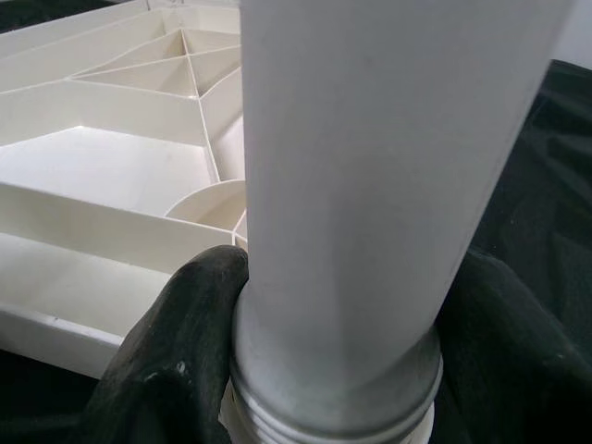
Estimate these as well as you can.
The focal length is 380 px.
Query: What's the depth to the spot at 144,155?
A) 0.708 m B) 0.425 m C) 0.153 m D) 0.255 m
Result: D)
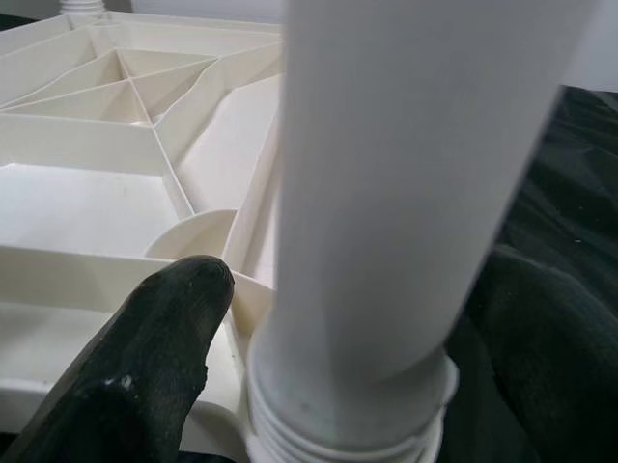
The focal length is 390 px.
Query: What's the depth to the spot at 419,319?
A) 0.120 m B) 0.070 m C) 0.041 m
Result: B)
